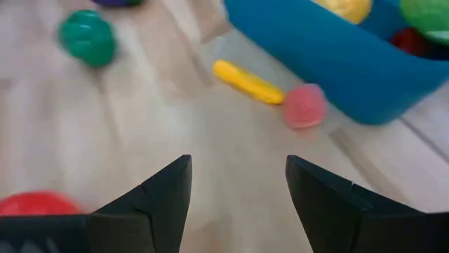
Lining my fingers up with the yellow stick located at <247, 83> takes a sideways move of 0.7 cm to the right.
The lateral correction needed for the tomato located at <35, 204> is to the left.
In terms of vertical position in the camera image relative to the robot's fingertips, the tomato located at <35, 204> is further down.
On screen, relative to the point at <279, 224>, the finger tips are higher.
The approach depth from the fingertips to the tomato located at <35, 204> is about 0.6 cm.
